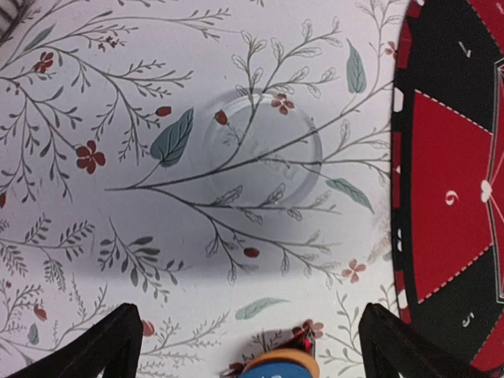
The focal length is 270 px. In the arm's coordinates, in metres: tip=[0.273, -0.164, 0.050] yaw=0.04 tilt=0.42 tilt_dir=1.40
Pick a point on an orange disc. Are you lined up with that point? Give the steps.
Orange disc: at (294, 356)
Spot straight below the gripper: (243, 278)
Gap right in the picture ~ 0.028 m
Gap up in the picture ~ -0.046 m
Picture right, in the arm's axes = (cos(yaw), sin(yaw)) = (cos(0.04), sin(0.04)) = (0.999, 0.040)
Picture up, in the arm's axes = (-sin(yaw), cos(yaw)) = (-0.040, 0.999)
Move = gap right * picture right + gap up * picture up = 0.028 * (0.999, 0.040) + (-0.046) * (-0.040, 0.999) = (0.030, -0.045) m
Goal = tip + move = (0.273, -0.164) + (0.030, -0.045) = (0.303, -0.209) m
Length of the move = sqrt(0.030**2 + (-0.045)**2) = 0.054 m
Lined up (within 0.02 m)? 0.054 >= 0.02, so no
